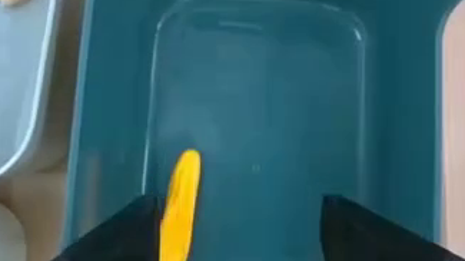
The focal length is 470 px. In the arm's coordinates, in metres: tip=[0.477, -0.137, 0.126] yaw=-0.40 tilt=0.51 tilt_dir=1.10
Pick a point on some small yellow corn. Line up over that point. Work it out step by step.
Small yellow corn: pixel (180, 217)
Where the gripper would land: (210, 217)
Gap right in the image ≈ -0.014 m
Gap up in the image ≈ 0.000 m
Image right, in the arm's axes = (cos(yaw), sin(yaw)) = (cos(-0.40), sin(-0.40)) = (0.921, -0.389)
Image up, in the arm's axes = (-sin(yaw), cos(yaw)) = (0.389, 0.921)
Move = gap right × image right + gap up × image up = -0.014 × (0.921, -0.389) + 0.000 × (0.389, 0.921) = (-0.013, 0.005) m
Target = tip + move = (0.477, -0.137) + (-0.013, 0.005) = (0.464, -0.132) m
Length of the move = √((-0.013)² + 0.005²) = 0.014 m
Lined up before moving (within 0.02 m)? 0.014 < 0.02, so yes
